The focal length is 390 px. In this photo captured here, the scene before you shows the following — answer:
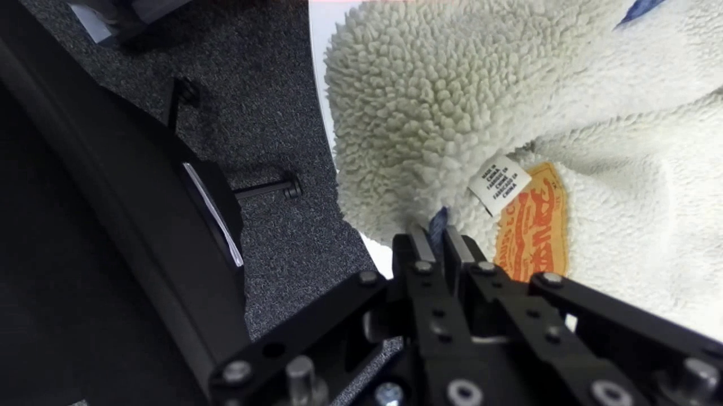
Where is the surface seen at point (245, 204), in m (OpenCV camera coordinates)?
(-0.320, 0.006, 1.122)

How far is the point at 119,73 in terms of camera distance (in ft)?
3.351

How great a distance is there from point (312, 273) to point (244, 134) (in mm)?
458

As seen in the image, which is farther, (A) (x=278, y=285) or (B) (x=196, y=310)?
(A) (x=278, y=285)

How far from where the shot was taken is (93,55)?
100.6 cm

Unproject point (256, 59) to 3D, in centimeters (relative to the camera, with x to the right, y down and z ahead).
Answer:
(-27.3, -39.5, 106.7)

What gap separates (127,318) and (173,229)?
0.056 metres

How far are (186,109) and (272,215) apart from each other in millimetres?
374

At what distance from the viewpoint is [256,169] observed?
111.1cm

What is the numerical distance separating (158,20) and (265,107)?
34.4cm

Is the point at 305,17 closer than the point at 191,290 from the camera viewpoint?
No

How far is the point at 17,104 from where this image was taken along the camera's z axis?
0.153 m

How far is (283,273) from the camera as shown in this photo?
46.05 inches

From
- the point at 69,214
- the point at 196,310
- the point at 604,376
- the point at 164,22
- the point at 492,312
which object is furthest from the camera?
the point at 164,22

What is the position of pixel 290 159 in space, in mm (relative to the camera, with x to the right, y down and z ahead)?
(-188, -124, 1121)

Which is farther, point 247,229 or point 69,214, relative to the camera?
point 247,229

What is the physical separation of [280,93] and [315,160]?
0.700 ft

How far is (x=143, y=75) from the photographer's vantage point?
1.031 m

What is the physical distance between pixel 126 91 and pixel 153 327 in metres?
1.060

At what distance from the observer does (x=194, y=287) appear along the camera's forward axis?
8.11 inches

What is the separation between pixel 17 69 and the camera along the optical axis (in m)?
0.154

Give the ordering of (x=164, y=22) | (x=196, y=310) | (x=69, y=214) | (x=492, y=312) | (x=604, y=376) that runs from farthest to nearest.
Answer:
(x=164, y=22) > (x=196, y=310) > (x=69, y=214) > (x=492, y=312) > (x=604, y=376)

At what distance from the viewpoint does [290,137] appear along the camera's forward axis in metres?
1.112
